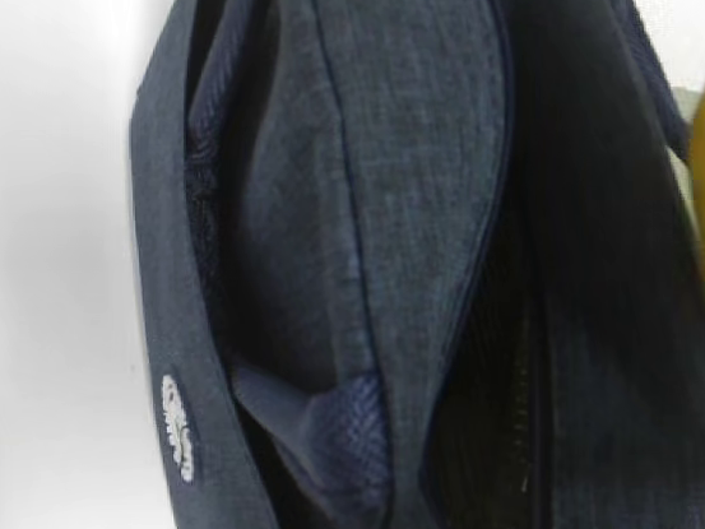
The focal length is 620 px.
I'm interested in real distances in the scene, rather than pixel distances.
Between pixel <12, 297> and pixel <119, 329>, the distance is 53mm.
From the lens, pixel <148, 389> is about 310mm away.
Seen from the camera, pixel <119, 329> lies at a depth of 313mm.
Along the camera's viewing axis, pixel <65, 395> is 308mm out.
